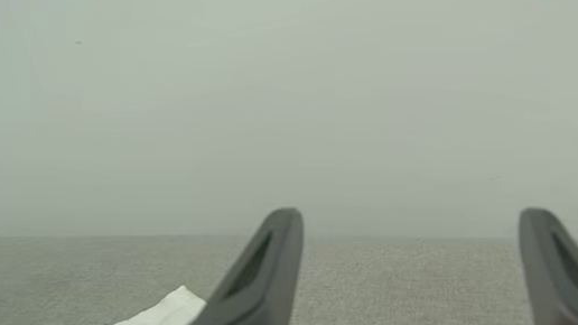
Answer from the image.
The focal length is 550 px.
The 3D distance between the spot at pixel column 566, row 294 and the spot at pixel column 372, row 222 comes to 24 inches.
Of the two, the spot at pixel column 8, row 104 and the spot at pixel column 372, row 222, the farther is the spot at pixel column 8, row 104.
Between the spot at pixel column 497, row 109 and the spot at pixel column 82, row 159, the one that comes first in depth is the spot at pixel column 497, row 109.
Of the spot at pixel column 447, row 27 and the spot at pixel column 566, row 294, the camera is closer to the spot at pixel column 566, row 294.
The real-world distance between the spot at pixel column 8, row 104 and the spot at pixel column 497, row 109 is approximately 24 inches.
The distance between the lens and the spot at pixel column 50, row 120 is 30 inches.
